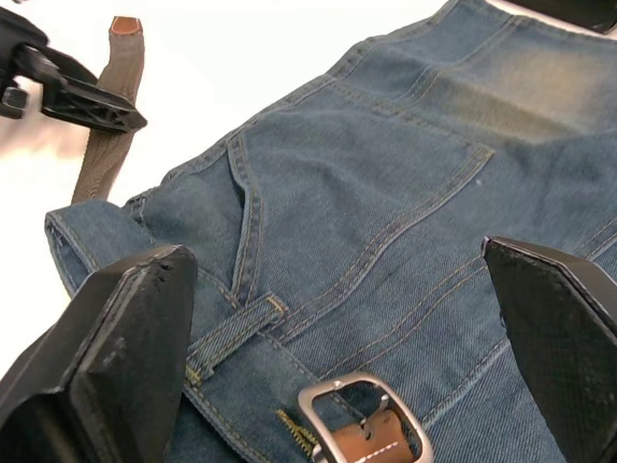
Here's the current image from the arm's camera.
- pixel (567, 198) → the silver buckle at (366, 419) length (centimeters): 20
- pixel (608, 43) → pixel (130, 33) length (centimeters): 43
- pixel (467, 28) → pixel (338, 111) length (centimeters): 18
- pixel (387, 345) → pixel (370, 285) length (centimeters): 4
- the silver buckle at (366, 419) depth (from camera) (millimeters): 159
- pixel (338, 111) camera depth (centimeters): 31
